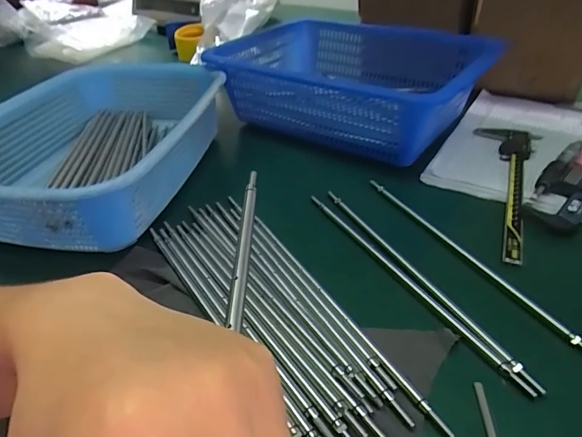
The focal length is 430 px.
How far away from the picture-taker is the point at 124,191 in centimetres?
36.9

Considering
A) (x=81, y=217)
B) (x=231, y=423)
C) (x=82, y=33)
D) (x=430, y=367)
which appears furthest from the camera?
(x=82, y=33)

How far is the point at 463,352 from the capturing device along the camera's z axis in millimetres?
317

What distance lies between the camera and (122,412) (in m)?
0.093

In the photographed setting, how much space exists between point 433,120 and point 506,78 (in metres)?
0.232

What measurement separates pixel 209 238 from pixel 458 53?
1.489 feet

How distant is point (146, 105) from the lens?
0.606 m

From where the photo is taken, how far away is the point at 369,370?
0.995 ft

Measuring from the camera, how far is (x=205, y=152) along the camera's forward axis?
0.587 m

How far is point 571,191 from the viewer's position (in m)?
0.447

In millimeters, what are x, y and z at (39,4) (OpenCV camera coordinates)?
(-550, -468, 940)

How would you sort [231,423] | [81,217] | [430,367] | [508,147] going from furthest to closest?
[508,147]
[81,217]
[430,367]
[231,423]

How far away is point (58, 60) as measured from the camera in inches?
33.65

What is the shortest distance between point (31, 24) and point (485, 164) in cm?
94.7

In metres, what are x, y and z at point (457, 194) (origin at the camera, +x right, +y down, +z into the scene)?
(0.185, -0.026, 0.475)

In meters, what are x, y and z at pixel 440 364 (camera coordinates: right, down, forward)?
(0.108, 0.105, 0.311)

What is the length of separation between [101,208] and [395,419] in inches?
11.27

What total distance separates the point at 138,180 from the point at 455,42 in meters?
0.491

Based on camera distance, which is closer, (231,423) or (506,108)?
(231,423)

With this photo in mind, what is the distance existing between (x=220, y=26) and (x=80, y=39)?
28.7 centimetres

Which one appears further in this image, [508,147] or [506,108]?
[506,108]

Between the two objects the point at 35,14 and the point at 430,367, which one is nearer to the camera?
the point at 430,367

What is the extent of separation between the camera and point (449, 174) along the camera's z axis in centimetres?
50.3
